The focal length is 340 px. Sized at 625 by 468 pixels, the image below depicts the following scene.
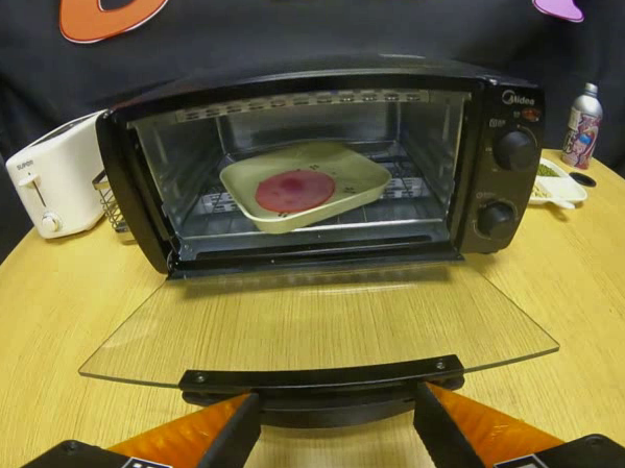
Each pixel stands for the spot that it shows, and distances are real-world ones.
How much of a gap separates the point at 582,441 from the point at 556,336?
18.7cm

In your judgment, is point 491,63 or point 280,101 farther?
point 491,63

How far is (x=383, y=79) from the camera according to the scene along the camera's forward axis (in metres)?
0.18

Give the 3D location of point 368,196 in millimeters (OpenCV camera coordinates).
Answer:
(51, -40, 302)

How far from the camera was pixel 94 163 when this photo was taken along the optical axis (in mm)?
395

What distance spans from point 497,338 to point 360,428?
128mm

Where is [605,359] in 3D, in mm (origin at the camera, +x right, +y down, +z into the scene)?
(233, 110, 170)

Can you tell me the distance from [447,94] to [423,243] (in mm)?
136

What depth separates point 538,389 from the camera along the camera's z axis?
0.555 feet

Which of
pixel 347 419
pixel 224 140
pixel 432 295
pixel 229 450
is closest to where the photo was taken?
pixel 229 450

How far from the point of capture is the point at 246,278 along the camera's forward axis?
0.29 metres

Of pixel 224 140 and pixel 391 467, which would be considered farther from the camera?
pixel 224 140

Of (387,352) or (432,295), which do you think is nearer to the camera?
(387,352)

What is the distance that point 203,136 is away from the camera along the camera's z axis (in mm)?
357

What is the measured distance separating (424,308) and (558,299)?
0.424 feet

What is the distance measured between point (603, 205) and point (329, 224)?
15.90 inches

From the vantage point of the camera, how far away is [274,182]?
331 millimetres

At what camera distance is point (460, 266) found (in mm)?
282

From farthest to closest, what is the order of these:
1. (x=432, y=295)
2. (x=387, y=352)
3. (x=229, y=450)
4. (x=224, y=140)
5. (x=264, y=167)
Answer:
1. (x=224, y=140)
2. (x=264, y=167)
3. (x=432, y=295)
4. (x=387, y=352)
5. (x=229, y=450)

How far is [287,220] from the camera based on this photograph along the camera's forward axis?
0.897 feet

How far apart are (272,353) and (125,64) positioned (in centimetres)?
60.1

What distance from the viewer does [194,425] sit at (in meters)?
0.10

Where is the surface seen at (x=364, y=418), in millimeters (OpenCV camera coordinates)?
(24, 103, 140)
